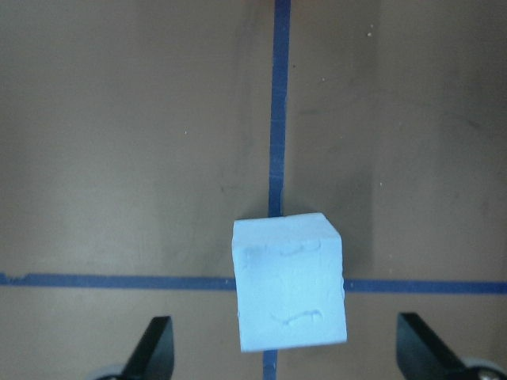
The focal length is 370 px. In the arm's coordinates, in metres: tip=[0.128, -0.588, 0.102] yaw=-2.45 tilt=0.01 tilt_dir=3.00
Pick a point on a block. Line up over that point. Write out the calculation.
Block: at (288, 282)
Spot straight below the gripper: (276, 289)
Gap right in the image ≈ 0.006 m
Gap up in the image ≈ 0.004 m
Image right, in the arm's axes = (cos(yaw), sin(yaw)) = (cos(-2.45), sin(-2.45)) = (-0.770, -0.638)
Image up, in the arm's axes = (-sin(yaw), cos(yaw)) = (0.638, -0.770)
Move = gap right · image right + gap up · image up = 0.006 · (-0.770, -0.638) + 0.004 · (0.638, -0.770) = (-0.002, -0.007) m
Goal = tip + move = (0.128, -0.588) + (-0.002, -0.007) = (0.126, -0.595) m
Distance to move = √((-0.002)² + (-0.007)²) = 0.007 m
Lined up already (within 0.02 m)? 0.007 < 0.02, so yes
